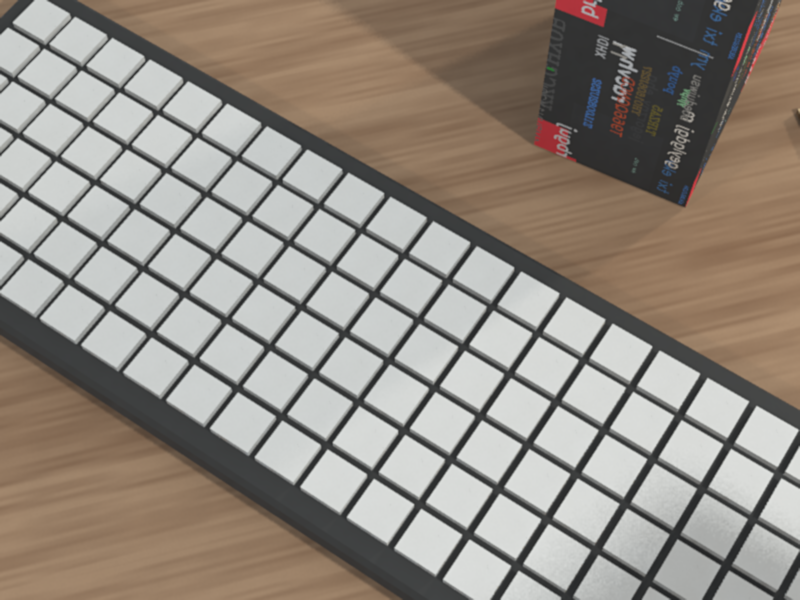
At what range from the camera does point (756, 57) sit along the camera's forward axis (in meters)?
0.558

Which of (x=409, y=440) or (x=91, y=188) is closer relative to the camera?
(x=409, y=440)

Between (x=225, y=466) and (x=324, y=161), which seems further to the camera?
(x=324, y=161)

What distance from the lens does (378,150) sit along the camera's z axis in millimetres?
549

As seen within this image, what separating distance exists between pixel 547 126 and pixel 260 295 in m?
0.131

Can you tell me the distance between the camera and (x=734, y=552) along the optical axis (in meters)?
0.457

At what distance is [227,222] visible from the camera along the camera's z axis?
51.1 centimetres

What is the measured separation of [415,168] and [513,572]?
0.171 m

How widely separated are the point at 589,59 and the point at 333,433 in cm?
15.9

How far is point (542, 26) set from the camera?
577 millimetres

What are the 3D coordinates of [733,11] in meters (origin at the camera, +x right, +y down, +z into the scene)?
(0.105, -0.091, 0.435)

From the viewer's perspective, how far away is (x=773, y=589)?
0.450 metres

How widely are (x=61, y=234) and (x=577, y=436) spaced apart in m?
0.201

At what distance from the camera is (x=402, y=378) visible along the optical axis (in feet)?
1.583

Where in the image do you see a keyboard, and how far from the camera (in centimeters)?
[366, 346], 49.1 centimeters

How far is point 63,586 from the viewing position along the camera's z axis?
46.9 cm

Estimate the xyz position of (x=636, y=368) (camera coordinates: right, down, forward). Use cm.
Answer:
(8.3, 2.4, 48.4)
